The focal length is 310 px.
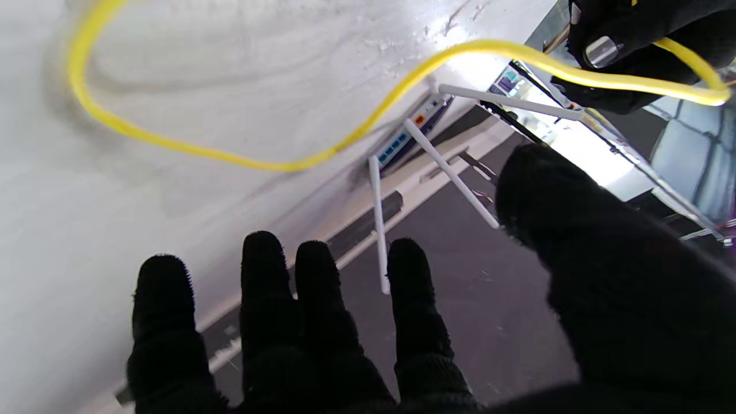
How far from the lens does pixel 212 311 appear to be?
0.481 metres

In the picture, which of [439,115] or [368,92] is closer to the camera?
[368,92]

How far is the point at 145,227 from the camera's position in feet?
0.693

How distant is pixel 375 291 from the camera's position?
0.602 meters

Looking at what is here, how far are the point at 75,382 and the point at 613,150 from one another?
1.882 m

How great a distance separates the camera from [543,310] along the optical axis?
0.691 metres

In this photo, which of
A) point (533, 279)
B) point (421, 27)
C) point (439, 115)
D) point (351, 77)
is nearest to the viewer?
point (351, 77)

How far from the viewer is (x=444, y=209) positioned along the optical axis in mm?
762

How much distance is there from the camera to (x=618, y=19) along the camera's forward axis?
181 millimetres

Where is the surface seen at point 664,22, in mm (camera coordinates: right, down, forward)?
(169, -104, 172)

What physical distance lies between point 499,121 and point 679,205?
40.17 inches

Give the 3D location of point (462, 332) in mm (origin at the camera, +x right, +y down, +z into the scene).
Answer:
(191, 241, 608)

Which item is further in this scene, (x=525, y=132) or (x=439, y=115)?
(x=525, y=132)

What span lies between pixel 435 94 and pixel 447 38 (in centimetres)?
11.8

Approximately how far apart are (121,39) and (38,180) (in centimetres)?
7.2

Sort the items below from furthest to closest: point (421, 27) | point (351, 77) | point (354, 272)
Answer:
point (354, 272), point (421, 27), point (351, 77)

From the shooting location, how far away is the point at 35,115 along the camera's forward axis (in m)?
0.113

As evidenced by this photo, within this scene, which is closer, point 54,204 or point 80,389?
point 54,204

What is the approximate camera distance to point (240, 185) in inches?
10.42

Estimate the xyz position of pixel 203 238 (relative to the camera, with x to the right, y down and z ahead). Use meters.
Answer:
(-0.145, 0.028, 0.286)

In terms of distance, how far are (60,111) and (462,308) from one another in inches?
25.67

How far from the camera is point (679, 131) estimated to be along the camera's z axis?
5.300ft

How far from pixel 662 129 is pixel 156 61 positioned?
222.1 centimetres
